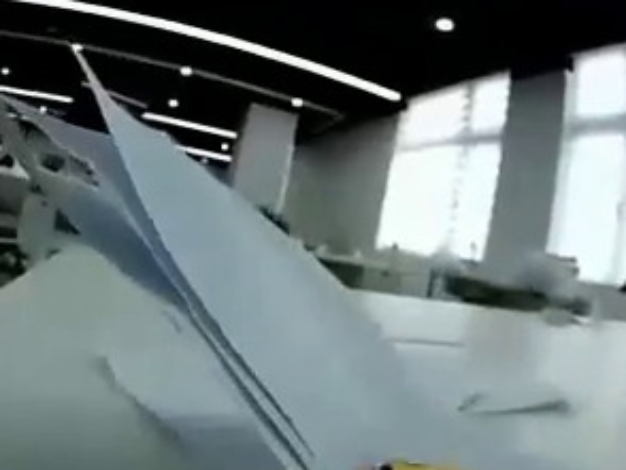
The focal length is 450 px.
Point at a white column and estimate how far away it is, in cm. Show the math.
Location: (265, 149)
Opposite edges: (236, 151), (290, 163)
Apparent span = √((290 − 236)² + (163 − 151)²) = 55 px
Physical span ≈ 77.9 cm
Distance from the camera = focal length × physical span ÷ apparent span = 450 × 77.9 ÷ 55 = 637.4 cm
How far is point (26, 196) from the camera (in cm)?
264.1
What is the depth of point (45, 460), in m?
0.15
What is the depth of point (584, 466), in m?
0.26
